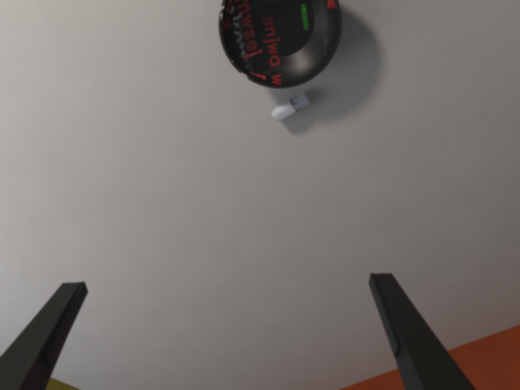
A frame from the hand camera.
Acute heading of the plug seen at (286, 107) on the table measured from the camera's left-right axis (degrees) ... 35
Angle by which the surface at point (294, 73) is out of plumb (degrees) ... 41
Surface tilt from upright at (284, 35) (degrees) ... 90
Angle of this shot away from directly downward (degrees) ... 39
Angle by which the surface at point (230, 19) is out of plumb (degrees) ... 41
